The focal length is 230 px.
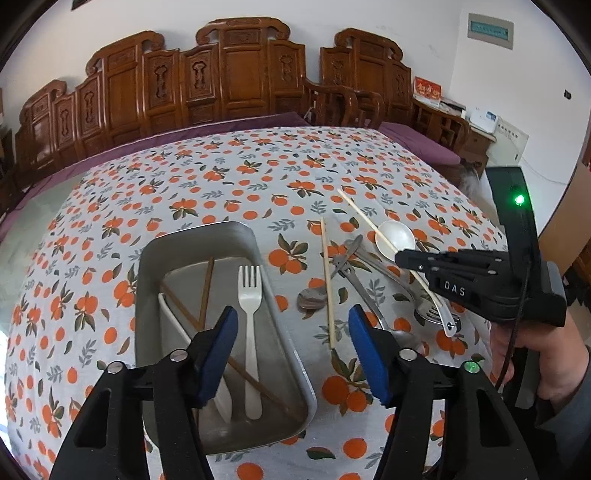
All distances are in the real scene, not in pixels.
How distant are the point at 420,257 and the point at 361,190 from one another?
0.23 metres

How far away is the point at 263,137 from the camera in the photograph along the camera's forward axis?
1.925ft

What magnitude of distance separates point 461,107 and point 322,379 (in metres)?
2.11

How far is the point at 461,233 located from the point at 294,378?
37.7 centimetres

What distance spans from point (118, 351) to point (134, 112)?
1318 millimetres

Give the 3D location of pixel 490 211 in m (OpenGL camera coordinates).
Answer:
(1.533, 0.248, -1.330)

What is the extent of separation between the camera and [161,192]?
1.227 ft

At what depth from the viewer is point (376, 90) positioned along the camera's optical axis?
1.23 metres

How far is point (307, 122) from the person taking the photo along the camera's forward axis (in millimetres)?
1097

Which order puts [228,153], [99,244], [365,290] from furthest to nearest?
1. [228,153]
2. [99,244]
3. [365,290]

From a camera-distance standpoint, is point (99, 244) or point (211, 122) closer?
point (99, 244)

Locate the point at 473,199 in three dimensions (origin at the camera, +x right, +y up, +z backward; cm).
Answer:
(141.4, 34.5, -141.5)

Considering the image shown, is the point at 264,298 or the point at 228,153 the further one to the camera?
the point at 228,153

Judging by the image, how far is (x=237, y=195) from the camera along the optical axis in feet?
1.21

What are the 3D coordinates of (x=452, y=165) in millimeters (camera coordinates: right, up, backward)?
(837, 414, -987)

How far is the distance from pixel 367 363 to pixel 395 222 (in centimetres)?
24.9

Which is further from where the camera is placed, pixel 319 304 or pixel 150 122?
pixel 150 122

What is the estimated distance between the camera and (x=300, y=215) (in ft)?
1.11

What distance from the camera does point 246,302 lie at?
223mm

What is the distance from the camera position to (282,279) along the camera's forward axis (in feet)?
0.84

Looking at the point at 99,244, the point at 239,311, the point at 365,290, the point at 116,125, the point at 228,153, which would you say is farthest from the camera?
the point at 116,125

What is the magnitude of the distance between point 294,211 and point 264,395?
255mm

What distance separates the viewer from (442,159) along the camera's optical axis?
0.96m
